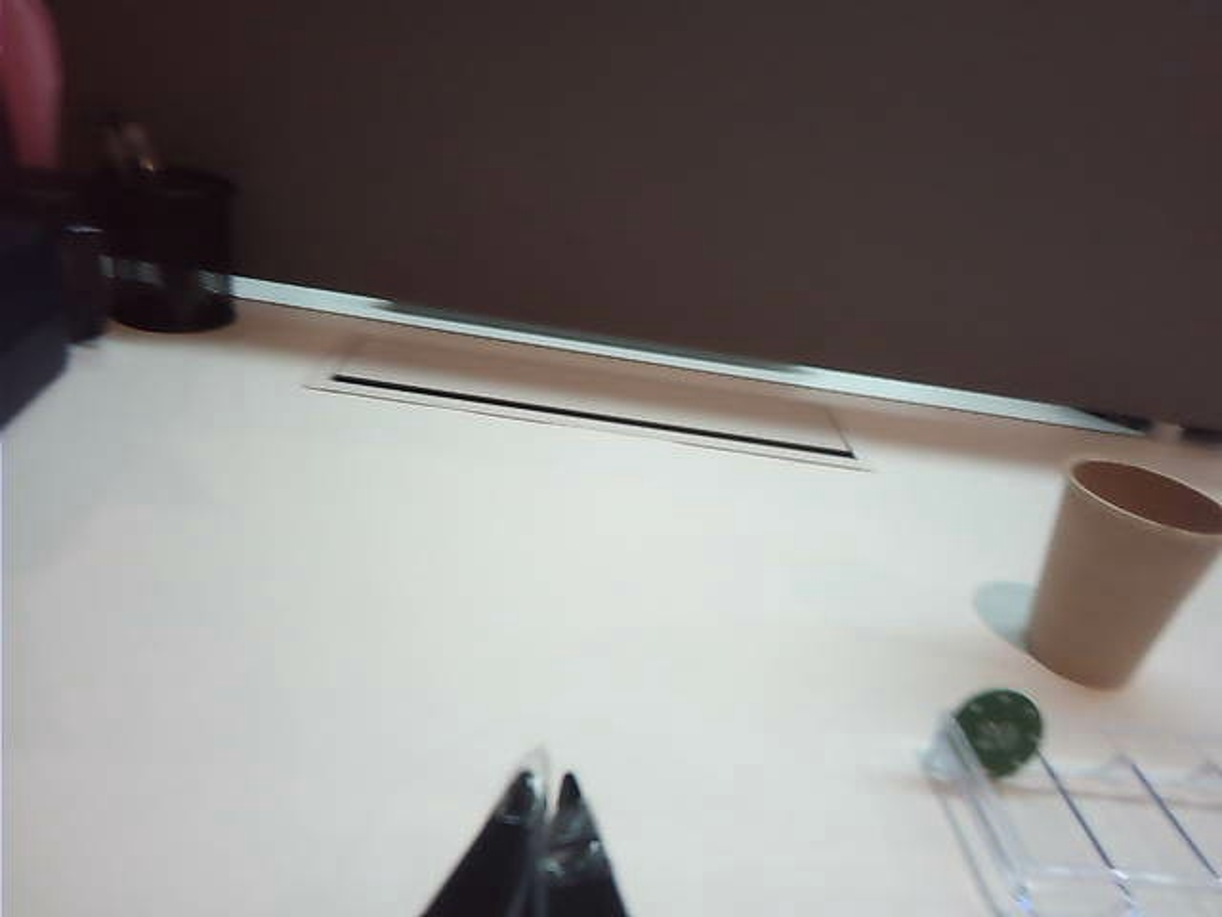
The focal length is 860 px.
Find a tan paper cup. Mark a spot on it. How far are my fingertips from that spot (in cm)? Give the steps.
Where the fingertips would meet: pixel (542, 808), depth ≈ 9.5 cm
Tan paper cup: pixel (1135, 543), depth ≈ 37.8 cm
Forward = object depth - fingertip depth = 37.8 - 9.5 = 28.3 cm
Right of the fingertips ≈ 22.9 cm
Down from the fingertips ≈ -0.2 cm
Total distance = sqrt(forward^2 + right^2 + down^2) = sqrt(28.3^2 + 22.9^2 + (-0.2)^2) = 36.4 cm
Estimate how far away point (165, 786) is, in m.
0.28
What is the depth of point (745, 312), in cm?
70.9
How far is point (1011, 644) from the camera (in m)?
0.44
